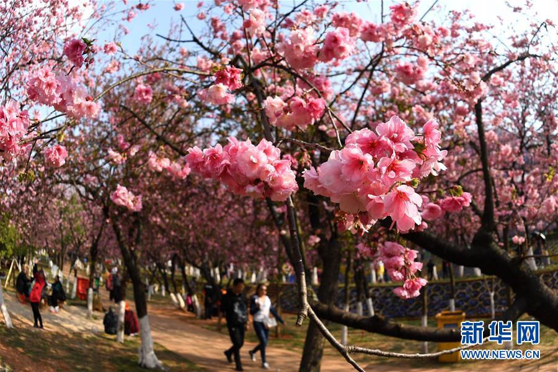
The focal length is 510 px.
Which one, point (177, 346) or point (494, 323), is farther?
point (177, 346)

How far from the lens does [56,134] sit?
133 inches

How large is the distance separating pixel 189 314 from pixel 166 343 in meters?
8.29

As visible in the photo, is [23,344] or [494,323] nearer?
[494,323]

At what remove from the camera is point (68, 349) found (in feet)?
35.0

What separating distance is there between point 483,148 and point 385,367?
786 centimetres

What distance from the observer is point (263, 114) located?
3.46 metres

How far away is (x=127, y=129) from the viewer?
12000 mm

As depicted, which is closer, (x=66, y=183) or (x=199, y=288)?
(x=66, y=183)

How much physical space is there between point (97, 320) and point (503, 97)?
1271 cm

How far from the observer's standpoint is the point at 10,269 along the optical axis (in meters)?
8.11

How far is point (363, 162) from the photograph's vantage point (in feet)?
5.82

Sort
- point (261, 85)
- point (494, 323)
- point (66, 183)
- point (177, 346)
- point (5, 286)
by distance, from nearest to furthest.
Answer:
point (494, 323) < point (261, 85) < point (5, 286) < point (66, 183) < point (177, 346)

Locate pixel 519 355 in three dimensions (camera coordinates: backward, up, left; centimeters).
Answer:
(-921, -308, -437)

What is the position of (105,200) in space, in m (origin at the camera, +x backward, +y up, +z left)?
(-11.17, -0.32, 3.83)

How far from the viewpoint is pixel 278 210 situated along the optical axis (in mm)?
8352

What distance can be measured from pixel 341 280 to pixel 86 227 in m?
15.3

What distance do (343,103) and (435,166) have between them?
31.7ft

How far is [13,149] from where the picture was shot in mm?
3195

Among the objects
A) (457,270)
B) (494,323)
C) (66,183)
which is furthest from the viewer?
(457,270)

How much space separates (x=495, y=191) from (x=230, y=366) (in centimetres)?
721

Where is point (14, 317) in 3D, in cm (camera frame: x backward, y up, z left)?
(-908, -236, 473)

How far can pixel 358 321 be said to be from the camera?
5234 millimetres
